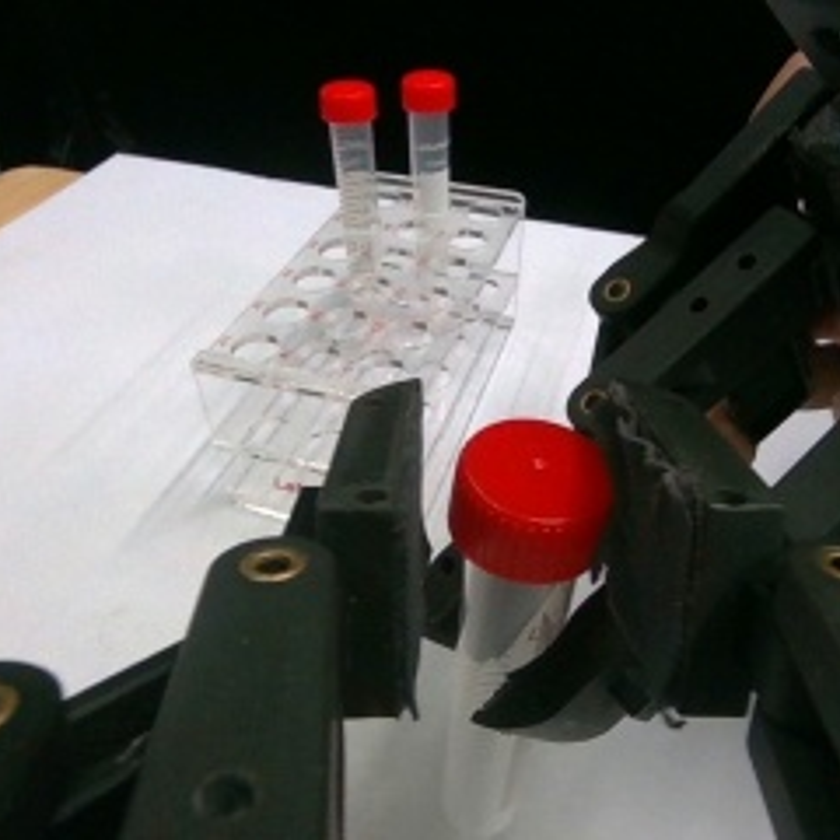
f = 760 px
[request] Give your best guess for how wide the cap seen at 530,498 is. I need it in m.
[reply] about 0.018m
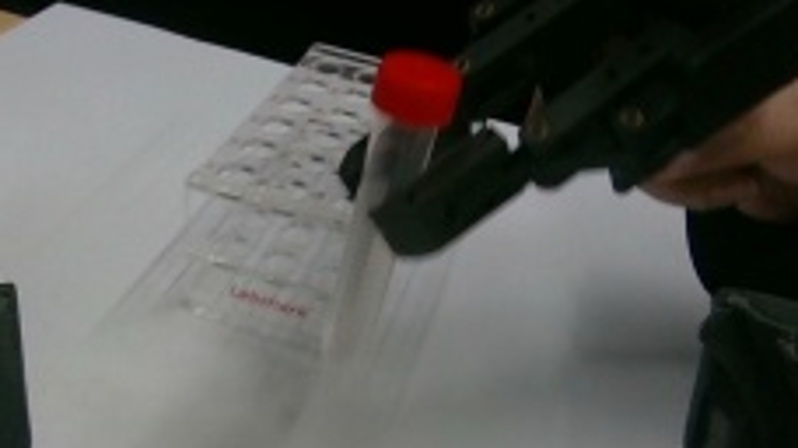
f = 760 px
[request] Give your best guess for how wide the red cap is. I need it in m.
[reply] about 0.020m
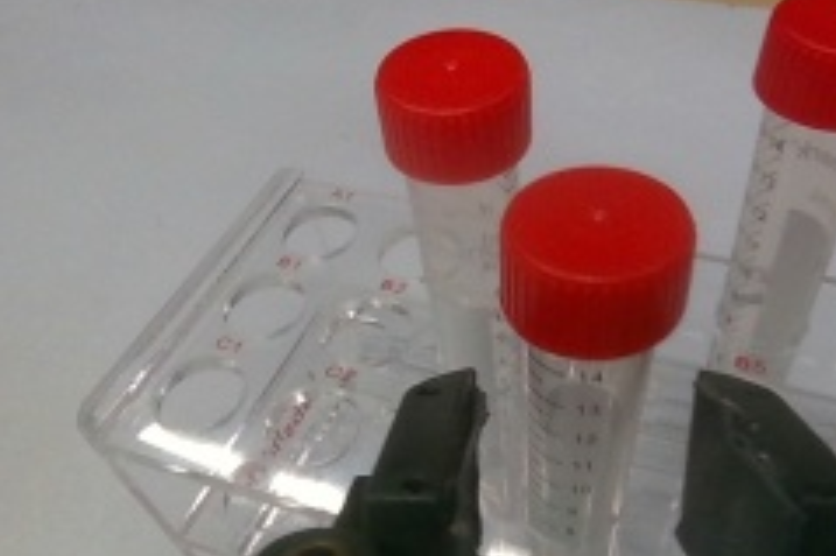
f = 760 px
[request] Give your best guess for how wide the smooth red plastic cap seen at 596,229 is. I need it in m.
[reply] about 0.016m
